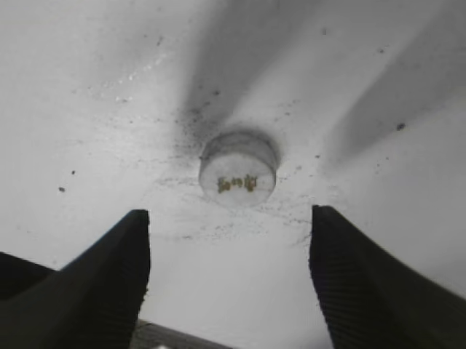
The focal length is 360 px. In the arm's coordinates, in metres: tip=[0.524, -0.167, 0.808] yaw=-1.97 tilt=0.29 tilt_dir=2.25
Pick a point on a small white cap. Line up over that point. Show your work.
Small white cap: at (239, 168)
Where the gripper would land: (237, 195)
Error right in the image ~ 0.000 m
Error up in the image ~ 0.014 m
Image right, in the arm's axes = (cos(yaw), sin(yaw)) = (cos(-1.97), sin(-1.97)) = (-0.389, -0.921)
Image up, in the arm's axes = (-sin(yaw), cos(yaw)) = (0.921, -0.389)
Move = error right * image right + error up * image up = 0.000 * (-0.389, -0.921) + 0.014 * (0.921, -0.389) = (0.013, -0.005) m
Goal = tip + move = (0.524, -0.167) + (0.013, -0.005) = (0.537, -0.172) m
Distance to move = sqrt(0.013**2 + (-0.005)**2) = 0.014 m
Lined up already (within 0.02 m)? 0.014 < 0.02, so yes
